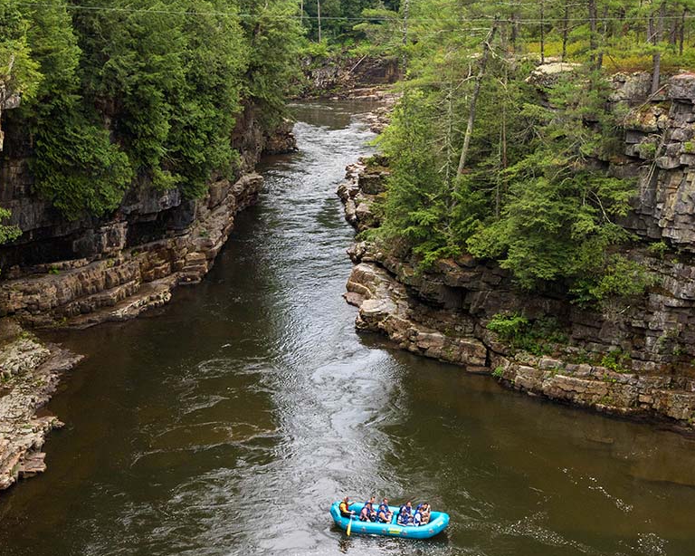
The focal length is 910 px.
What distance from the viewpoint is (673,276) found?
36.8 meters

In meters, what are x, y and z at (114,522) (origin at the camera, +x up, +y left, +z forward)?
(-7.54, 7.20, 28.09)

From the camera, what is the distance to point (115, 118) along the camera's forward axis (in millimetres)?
45393

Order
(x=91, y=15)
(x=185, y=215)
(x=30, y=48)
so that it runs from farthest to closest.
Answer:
(x=185, y=215) → (x=91, y=15) → (x=30, y=48)

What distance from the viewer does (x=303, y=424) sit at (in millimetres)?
34634

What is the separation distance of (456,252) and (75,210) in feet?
58.1

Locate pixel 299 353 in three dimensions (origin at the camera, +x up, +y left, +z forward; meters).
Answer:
(-3.40, 2.13, 40.97)

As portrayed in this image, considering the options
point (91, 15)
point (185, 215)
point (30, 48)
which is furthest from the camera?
point (185, 215)

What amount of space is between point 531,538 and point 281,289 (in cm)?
2372

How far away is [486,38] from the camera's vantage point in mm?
42672

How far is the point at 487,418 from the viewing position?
36.0 meters

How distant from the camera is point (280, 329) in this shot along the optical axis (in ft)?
143

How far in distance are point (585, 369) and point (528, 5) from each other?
59.9 ft

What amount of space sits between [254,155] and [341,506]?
43888 mm

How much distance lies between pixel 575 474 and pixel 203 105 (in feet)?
95.9

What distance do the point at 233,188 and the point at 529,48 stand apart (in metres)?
21.8

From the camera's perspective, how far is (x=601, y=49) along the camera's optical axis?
127 feet

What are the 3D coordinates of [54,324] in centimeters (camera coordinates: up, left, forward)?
(-217, 1353, 4239)

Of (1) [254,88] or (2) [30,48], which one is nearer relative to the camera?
(2) [30,48]

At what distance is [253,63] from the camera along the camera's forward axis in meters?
61.2

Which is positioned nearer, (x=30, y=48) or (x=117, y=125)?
(x=30, y=48)

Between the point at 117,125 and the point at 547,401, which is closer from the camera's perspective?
the point at 547,401

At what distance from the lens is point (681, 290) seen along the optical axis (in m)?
36.4
